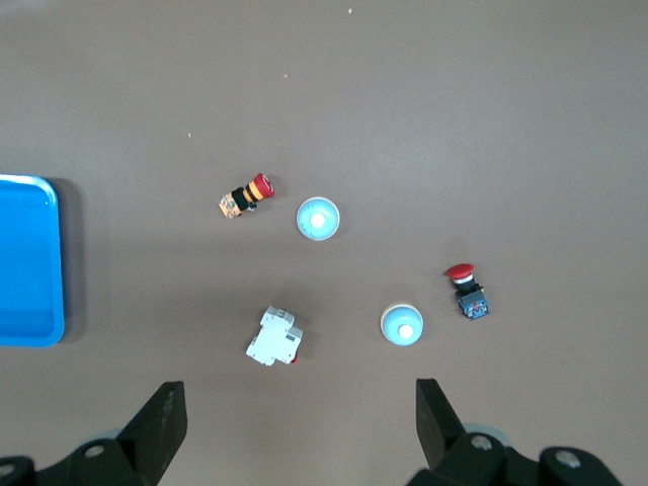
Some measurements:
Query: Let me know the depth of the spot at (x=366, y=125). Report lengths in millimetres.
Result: 571mm.
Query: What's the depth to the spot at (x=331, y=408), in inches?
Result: 25in.
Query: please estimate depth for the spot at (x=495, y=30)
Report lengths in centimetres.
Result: 55cm.
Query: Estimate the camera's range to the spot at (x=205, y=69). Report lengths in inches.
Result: 22in.
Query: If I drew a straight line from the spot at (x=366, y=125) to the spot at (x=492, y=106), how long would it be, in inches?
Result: 7in.
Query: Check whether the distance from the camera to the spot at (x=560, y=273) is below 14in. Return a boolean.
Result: False
